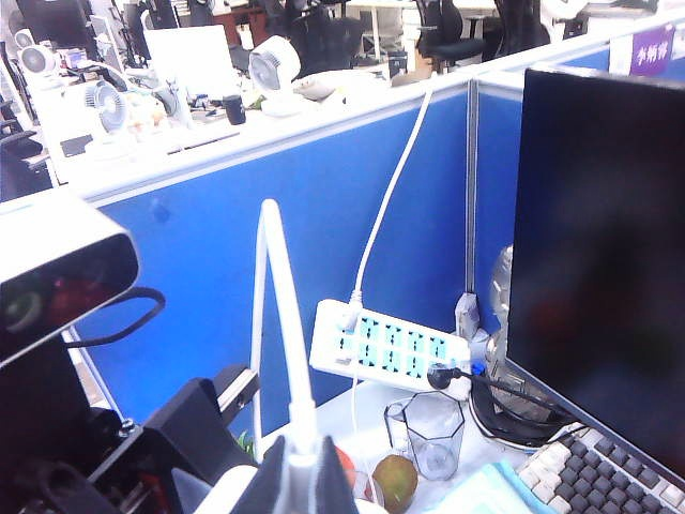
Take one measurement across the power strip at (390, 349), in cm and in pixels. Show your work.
Real span ≈ 9.8 cm
Edges: (382, 383), (398, 319)
Span in pixels = √((398 - 382)² + (383 - 319)²) = 66 px
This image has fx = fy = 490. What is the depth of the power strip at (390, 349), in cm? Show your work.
Depth = focal length × real span / span in pixels = 490 × 9.8 / 66 = 72.8 cm
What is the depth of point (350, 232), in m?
0.68
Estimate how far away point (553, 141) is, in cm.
41.8
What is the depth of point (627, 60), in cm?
84.7
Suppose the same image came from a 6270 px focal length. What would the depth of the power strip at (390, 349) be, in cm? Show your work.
Depth = focal length × real span / span in pixels = 6270 × 9.8 / 66 = 931.0 cm
